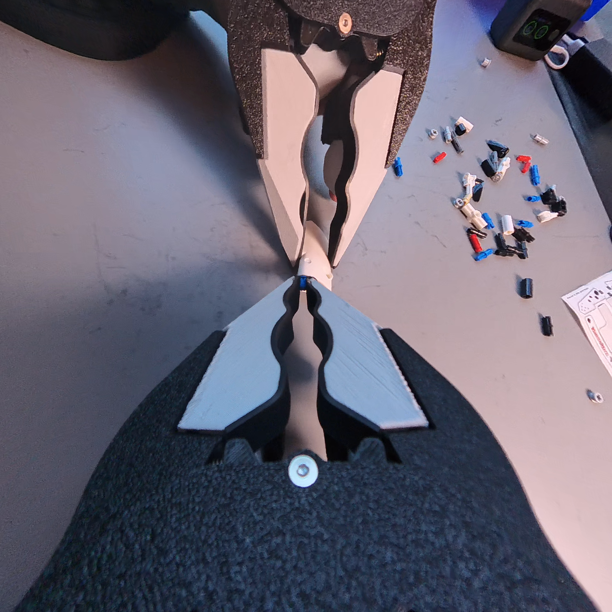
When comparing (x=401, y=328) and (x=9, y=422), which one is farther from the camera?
(x=401, y=328)

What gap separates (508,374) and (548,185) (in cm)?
22.1

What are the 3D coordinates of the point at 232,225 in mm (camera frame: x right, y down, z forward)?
(-48, -54, 170)

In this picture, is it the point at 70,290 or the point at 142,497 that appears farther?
the point at 70,290

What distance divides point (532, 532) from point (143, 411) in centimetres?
8.7

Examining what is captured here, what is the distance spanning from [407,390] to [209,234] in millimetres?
146

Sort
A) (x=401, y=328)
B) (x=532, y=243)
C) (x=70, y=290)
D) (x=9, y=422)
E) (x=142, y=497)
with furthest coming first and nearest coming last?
(x=532, y=243) > (x=401, y=328) > (x=70, y=290) > (x=9, y=422) > (x=142, y=497)

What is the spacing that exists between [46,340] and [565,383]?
0.34 m

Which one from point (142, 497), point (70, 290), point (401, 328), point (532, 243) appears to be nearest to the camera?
point (142, 497)

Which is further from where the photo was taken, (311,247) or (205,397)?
(311,247)

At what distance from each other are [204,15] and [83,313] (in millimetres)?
268

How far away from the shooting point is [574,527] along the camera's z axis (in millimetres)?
164

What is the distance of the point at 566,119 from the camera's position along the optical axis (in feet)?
1.04

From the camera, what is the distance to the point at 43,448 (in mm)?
115

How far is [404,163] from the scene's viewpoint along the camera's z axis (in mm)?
227

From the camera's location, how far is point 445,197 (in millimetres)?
227

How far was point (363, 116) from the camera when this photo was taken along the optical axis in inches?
5.11

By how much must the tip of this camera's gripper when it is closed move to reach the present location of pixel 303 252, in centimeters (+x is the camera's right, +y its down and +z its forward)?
(-0.2, -2.0, 1.1)

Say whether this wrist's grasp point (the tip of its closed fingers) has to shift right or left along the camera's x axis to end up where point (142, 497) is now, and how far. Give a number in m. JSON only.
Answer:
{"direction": "left", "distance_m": 0.032}

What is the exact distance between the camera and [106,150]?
0.16 meters

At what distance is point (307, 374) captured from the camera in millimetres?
154

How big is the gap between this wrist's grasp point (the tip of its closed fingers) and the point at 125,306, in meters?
0.10

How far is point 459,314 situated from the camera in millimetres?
193

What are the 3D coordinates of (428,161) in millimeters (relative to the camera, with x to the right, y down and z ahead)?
(113, -132, 235)

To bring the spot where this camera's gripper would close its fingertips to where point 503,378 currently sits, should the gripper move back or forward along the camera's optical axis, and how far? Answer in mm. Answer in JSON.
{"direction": "forward", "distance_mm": 33}

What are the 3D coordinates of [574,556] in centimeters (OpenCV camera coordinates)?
(16.6, 15.5, 15.9)

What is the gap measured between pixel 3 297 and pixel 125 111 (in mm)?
139
